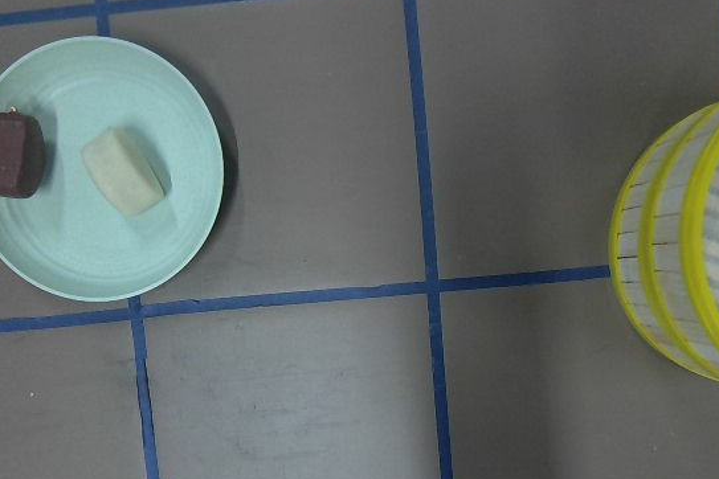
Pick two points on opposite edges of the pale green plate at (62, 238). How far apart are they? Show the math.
Physical span ≈ 19.8 cm
Opposite edges: (94, 37), (94, 301)
Apparent span = 301 - 37 = 264 px
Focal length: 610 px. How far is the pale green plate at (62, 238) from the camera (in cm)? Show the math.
Depth = focal length · physical span / apparent span = 610 · 19.8 / 264 = 45.8 cm
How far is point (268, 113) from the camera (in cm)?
48.3
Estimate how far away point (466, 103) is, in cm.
47.9
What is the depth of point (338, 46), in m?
0.478
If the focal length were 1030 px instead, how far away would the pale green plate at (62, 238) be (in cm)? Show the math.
Depth = focal length · physical span / apparent span = 1030 · 19.8 / 264 = 77.2 cm
